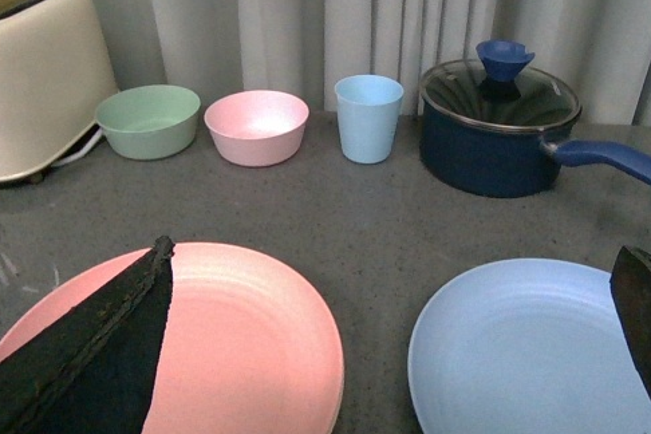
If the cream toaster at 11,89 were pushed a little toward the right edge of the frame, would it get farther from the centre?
No
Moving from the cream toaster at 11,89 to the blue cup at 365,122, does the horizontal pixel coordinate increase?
Yes
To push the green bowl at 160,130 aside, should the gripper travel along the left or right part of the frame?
Left
